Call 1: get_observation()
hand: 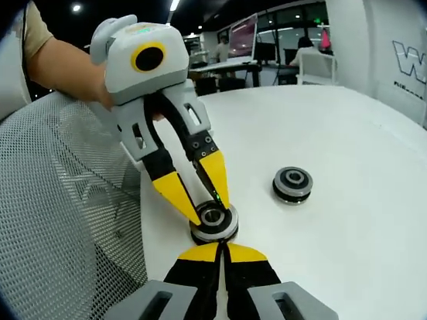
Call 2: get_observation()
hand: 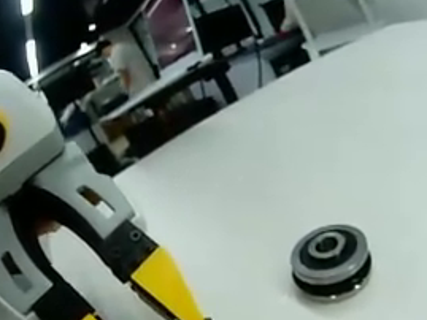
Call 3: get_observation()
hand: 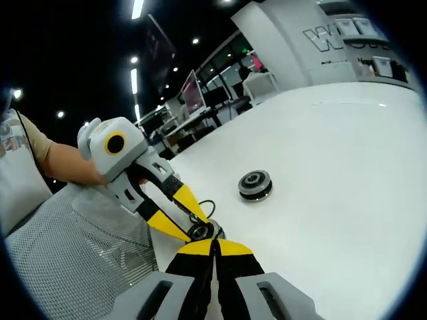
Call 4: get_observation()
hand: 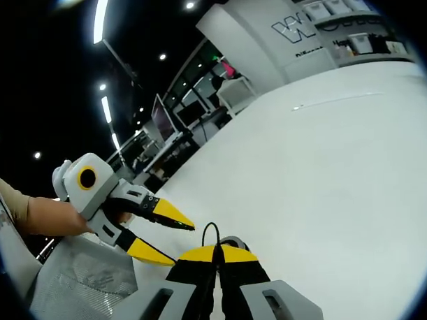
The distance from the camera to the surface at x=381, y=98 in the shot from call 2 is 14.8 inches.
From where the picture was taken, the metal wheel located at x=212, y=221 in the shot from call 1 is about 5.0 inches away.
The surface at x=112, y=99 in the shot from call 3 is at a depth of 96.2 inches.
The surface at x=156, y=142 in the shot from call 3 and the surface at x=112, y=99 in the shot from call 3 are 65.4 inches apart.
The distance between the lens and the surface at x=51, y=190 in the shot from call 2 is 6.5 inches.
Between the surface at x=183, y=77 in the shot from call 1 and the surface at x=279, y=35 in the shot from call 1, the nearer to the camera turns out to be the surface at x=183, y=77 in the shot from call 1.
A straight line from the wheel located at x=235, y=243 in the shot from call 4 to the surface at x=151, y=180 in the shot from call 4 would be 134.2 inches long.
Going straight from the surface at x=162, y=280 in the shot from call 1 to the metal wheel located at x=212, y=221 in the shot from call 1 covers 2.7 inches.
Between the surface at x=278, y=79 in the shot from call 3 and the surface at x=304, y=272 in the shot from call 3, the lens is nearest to the surface at x=304, y=272 in the shot from call 3.
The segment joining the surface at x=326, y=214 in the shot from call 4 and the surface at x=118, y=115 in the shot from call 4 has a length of 166.6 inches.
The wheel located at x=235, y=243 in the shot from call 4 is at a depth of 5.1 inches.
